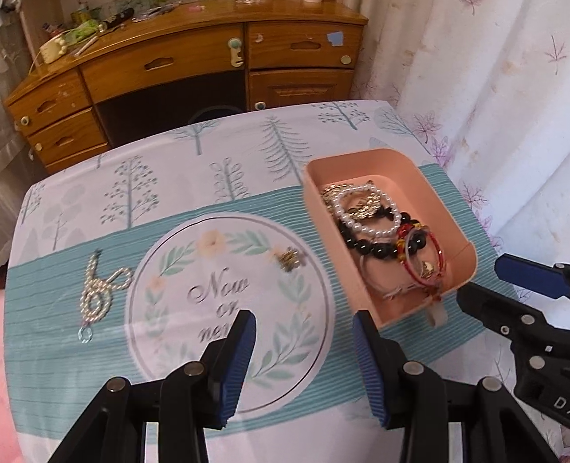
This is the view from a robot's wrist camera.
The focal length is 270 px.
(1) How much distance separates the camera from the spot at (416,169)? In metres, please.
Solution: 0.28
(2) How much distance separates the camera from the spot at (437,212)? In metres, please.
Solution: 0.26
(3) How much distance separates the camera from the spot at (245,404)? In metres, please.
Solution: 0.19
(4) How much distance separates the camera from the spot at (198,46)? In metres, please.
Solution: 0.59
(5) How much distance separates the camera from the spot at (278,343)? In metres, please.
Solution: 0.22
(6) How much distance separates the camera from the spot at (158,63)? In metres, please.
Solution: 0.60
